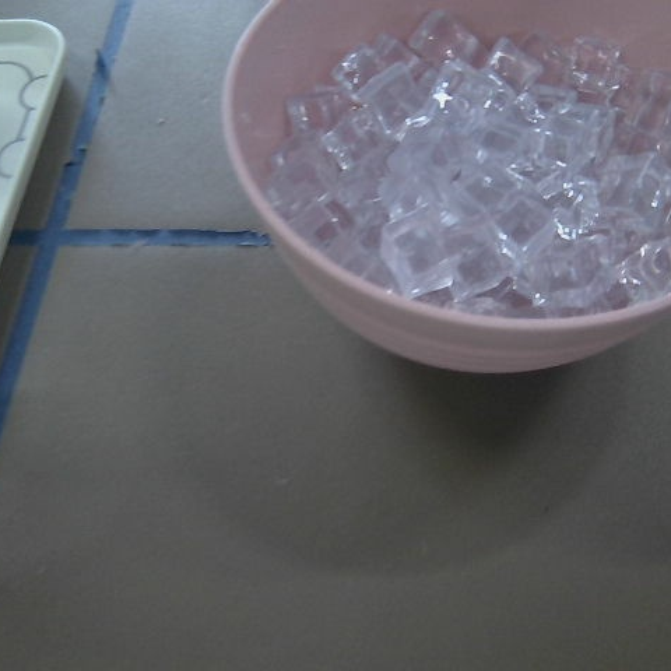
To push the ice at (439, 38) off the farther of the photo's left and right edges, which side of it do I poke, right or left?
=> Right.
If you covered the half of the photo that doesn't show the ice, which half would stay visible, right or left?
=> Right.
